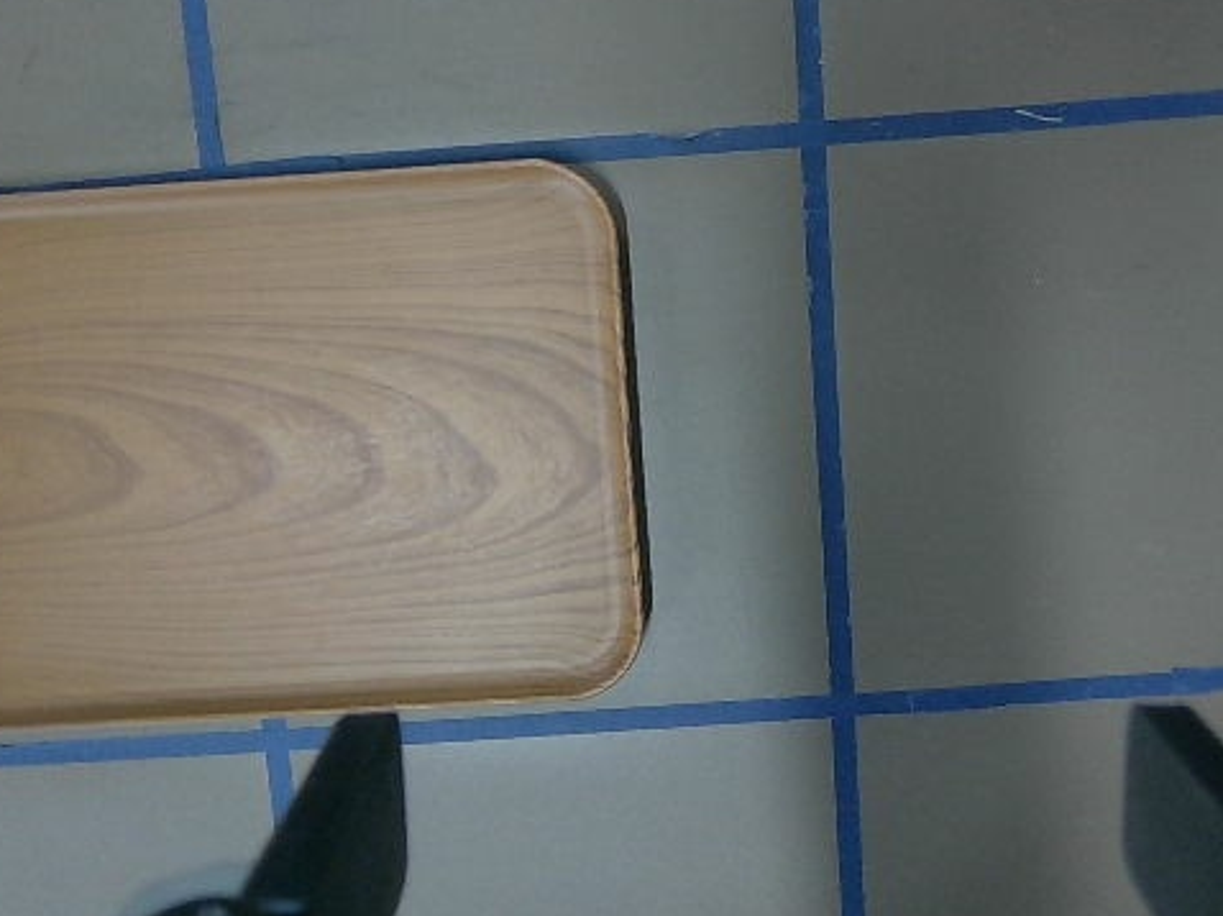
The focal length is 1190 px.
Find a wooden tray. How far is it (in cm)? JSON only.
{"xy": [267, 443], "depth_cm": 49.5}
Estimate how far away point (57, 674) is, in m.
0.507
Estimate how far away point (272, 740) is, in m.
0.511
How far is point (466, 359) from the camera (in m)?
0.490
